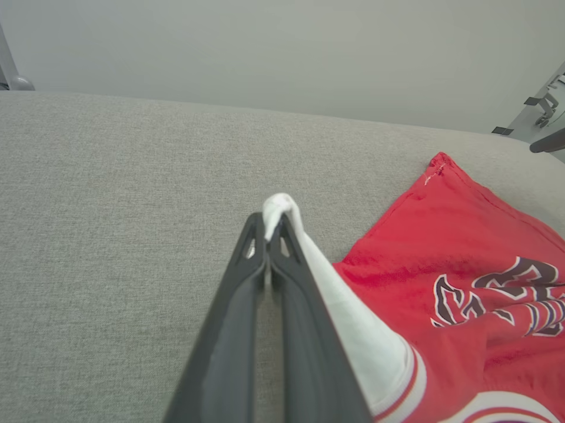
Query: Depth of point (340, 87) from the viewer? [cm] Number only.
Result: 64.5
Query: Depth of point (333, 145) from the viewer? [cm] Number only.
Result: 37.4
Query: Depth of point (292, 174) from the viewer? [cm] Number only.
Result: 30.9
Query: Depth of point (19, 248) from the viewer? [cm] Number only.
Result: 18.5
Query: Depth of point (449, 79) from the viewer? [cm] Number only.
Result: 67.0
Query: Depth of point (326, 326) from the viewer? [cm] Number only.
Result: 6.5
